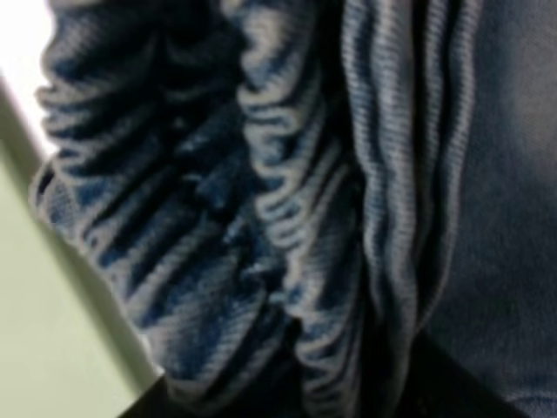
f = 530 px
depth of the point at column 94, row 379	9 in
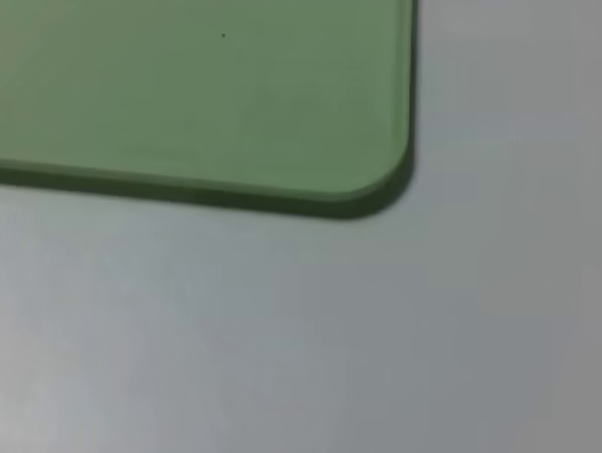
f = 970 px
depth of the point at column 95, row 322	15 in
